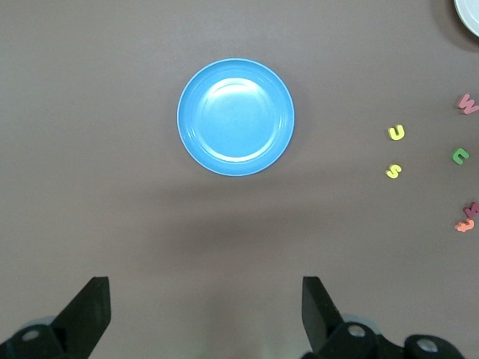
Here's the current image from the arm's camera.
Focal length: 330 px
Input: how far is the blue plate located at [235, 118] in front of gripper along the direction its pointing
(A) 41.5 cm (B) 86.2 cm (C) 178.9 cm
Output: (A) 41.5 cm
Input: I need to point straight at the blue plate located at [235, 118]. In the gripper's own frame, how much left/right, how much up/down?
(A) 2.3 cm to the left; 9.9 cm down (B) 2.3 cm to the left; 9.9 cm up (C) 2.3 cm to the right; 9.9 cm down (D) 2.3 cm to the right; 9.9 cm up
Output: (D) 2.3 cm to the right; 9.9 cm up
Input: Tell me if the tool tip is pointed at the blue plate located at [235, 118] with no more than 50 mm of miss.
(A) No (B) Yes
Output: (A) No
